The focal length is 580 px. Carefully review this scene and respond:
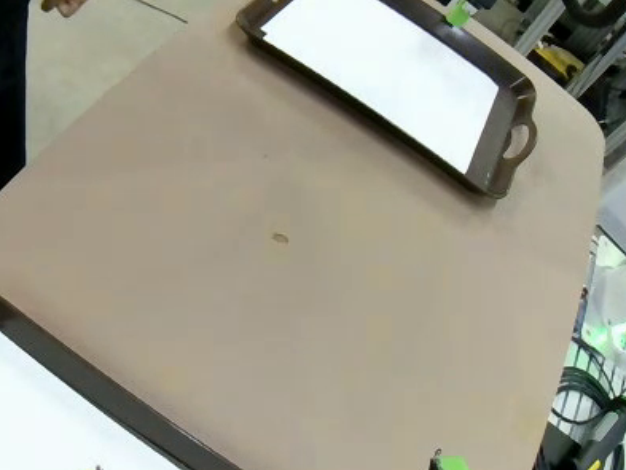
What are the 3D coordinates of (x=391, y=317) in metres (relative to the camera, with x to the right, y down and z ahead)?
(0.079, 0.082, 0.570)

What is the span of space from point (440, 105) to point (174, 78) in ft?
1.144

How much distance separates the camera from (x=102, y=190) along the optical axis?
0.520m

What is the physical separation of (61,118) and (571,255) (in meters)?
1.424

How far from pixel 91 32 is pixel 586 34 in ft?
6.740

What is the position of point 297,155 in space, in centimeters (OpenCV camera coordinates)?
(-1.6, -8.7, 62.4)

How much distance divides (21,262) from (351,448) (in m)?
0.339

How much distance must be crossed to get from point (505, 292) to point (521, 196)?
0.158 metres

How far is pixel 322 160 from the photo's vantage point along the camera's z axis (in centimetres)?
63.4

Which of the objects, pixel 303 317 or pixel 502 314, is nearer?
pixel 303 317

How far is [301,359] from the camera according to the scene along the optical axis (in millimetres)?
514

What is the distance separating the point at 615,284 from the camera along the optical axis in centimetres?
87.0

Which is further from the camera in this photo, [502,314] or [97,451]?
[502,314]

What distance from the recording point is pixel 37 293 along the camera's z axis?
45.0 cm

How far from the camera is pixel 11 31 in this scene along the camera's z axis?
2.053 ft

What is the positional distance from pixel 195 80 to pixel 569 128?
1.987 feet

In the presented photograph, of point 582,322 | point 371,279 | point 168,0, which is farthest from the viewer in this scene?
point 168,0

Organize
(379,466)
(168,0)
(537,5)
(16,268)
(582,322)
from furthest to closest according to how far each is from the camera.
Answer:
(537,5), (168,0), (582,322), (379,466), (16,268)

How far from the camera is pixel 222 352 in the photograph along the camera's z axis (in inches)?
19.25

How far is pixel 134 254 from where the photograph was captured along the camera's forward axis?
0.502 m

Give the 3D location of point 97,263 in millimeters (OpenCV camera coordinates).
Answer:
(-190, 23, 484)

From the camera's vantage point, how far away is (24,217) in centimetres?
47.8
